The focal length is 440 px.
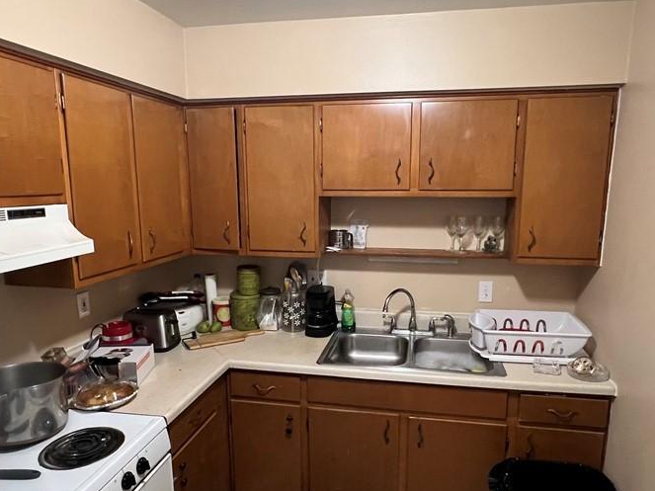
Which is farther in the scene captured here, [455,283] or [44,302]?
[455,283]

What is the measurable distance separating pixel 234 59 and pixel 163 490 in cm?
194

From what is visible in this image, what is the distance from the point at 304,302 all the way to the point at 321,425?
0.70 meters

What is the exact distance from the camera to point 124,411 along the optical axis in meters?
1.61

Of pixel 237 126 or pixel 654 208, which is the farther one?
pixel 237 126

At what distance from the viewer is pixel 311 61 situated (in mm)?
2185

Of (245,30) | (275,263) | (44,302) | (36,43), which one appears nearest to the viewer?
(36,43)

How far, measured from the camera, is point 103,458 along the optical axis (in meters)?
1.30

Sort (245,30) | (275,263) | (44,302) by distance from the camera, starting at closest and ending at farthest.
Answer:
1. (44,302)
2. (245,30)
3. (275,263)

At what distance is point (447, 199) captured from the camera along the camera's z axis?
2.41 m

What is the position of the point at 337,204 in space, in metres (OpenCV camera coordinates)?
(0.06, -0.23, 2.56)

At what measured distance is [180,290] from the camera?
2.75 meters

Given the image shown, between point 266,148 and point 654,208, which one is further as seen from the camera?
point 266,148

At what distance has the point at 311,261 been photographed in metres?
2.60

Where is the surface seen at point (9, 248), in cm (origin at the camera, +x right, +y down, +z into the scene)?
(-87, 1, 123)

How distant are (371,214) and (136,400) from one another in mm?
1520

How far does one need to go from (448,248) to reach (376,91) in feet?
3.03

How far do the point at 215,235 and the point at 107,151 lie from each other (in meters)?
0.74

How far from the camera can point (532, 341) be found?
2036 mm

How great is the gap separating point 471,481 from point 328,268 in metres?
1.33

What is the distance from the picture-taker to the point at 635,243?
1.70 m

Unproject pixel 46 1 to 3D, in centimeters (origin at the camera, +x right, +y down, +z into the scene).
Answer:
(-93, -80, 152)

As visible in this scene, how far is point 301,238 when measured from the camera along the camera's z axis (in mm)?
2312
